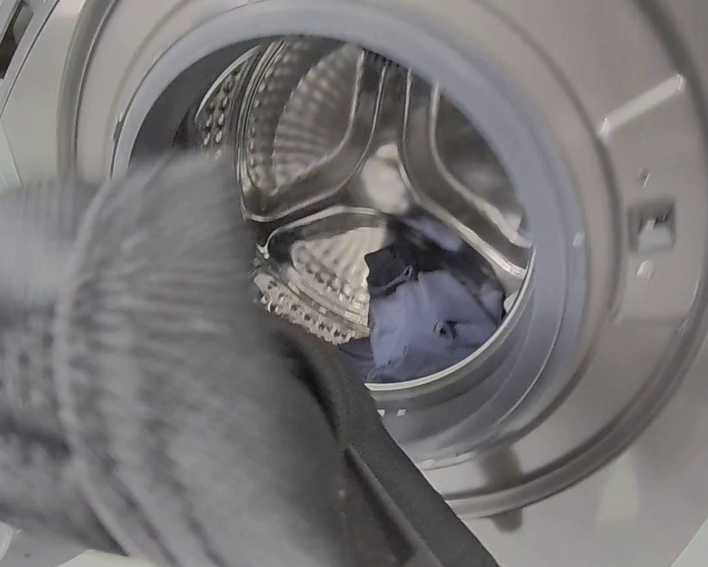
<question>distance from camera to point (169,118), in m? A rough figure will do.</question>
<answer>Roughly 0.20 m.</answer>
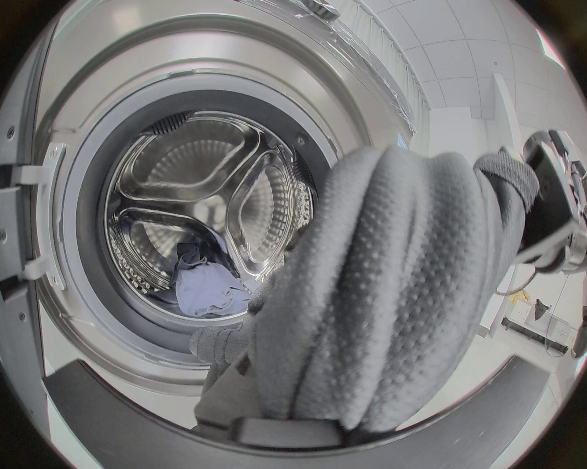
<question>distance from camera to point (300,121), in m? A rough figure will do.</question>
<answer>Roughly 0.14 m.</answer>
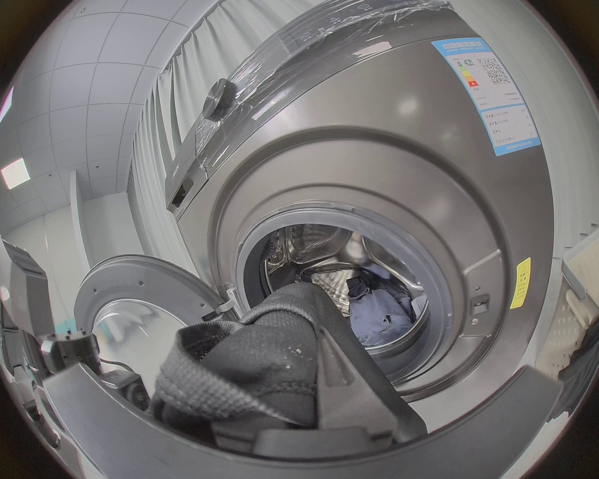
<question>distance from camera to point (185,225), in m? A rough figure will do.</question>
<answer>Roughly 0.31 m.</answer>
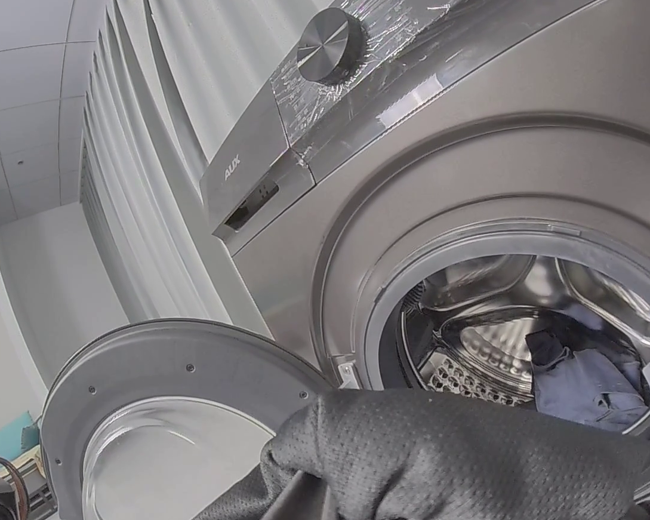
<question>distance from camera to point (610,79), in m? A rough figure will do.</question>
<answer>Roughly 0.11 m.</answer>
